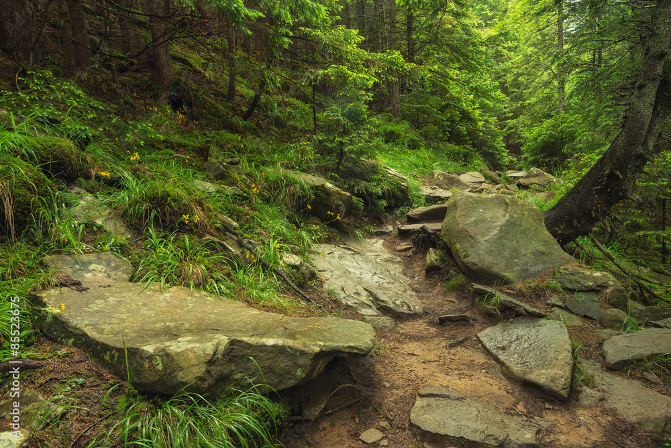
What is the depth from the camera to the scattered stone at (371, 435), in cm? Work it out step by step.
Opposite edges: (362, 440), (380, 431)
Physical size across the line of sight ≈ 19.0 cm
Size in pixels = sqrt((380 - 362)^2 + (440 - 431)^2) = 20 px
Focal length ≈ 320 px
Depth = focal length * physical size / size in pixels = 320 * 19.0 / 20 = 304.0 cm
